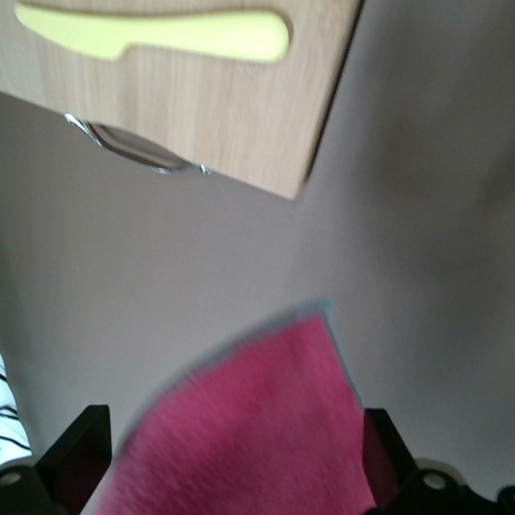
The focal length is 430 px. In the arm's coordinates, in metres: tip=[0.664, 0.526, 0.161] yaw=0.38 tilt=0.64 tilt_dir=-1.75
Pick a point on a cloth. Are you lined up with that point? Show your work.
Cloth: pixel (255, 436)
Going straight down, the gripper lands at: (240, 416)
Offset right in the image ≈ 0.006 m
Offset up in the image ≈ -0.006 m
Image right, in the arm's axes = (cos(yaw), sin(yaw)) = (cos(0.38), sin(0.38)) = (0.929, 0.371)
Image up, in the arm's axes = (-sin(yaw), cos(yaw)) = (-0.371, 0.929)
Move = offset right · image right + offset up · image up = 0.006 · (0.929, 0.371) + (-0.006) · (-0.371, 0.929) = (0.008, -0.003) m
Goal = tip + move = (0.664, 0.526) + (0.008, -0.003) = (0.672, 0.523) m
Length of the move = √(0.008² + (-0.003)²) = 0.009 m
Lined up (within 0.02 m)? 0.009 < 0.02, so yes
